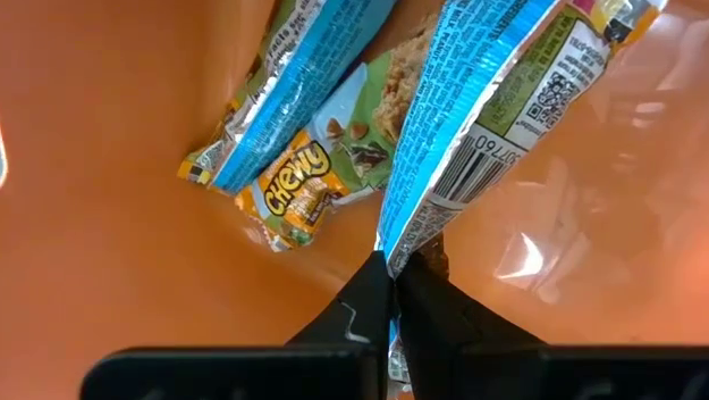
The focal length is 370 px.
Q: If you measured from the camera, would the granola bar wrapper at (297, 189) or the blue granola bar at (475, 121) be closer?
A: the blue granola bar
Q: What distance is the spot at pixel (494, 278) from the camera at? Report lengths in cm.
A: around 14.7 cm
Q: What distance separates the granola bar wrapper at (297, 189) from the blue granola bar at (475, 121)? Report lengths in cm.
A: around 8.1 cm
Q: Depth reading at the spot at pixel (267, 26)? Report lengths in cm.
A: around 13.4 cm
